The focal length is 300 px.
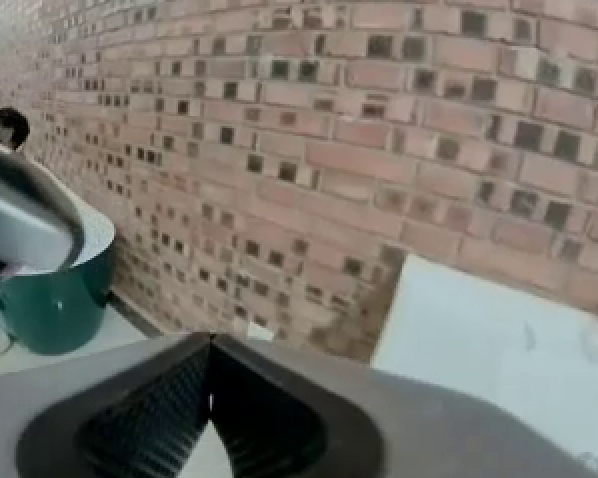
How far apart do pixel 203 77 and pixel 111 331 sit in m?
1.214

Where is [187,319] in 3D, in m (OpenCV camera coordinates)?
(-0.423, 0.327, 1.140)

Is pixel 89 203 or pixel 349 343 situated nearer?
pixel 349 343

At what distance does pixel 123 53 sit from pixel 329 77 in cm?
78.5

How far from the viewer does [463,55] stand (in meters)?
0.505

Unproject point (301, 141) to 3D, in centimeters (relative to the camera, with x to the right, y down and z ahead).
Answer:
(1.1, -22.9, 70.1)

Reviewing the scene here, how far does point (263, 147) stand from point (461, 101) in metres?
0.457

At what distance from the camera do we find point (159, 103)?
0.836 m

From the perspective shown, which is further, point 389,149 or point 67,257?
point 389,149

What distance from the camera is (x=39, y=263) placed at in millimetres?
102

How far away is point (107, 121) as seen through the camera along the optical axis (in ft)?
3.221

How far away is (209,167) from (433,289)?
2.131ft

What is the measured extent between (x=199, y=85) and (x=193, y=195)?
0.344m

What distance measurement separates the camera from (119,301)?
53.06 inches

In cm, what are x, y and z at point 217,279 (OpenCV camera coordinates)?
(-26.4, 13.7, 98.4)

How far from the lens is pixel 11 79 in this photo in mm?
1335

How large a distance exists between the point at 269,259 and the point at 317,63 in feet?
1.725

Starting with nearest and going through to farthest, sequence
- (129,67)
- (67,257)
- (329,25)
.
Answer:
(67,257) < (329,25) < (129,67)

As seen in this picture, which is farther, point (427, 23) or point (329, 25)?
point (329, 25)

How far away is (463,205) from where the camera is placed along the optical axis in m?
0.612

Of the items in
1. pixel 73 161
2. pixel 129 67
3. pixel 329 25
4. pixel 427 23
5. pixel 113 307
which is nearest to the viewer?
pixel 427 23

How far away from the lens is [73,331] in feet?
3.400

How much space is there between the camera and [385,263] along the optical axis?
28.57 inches
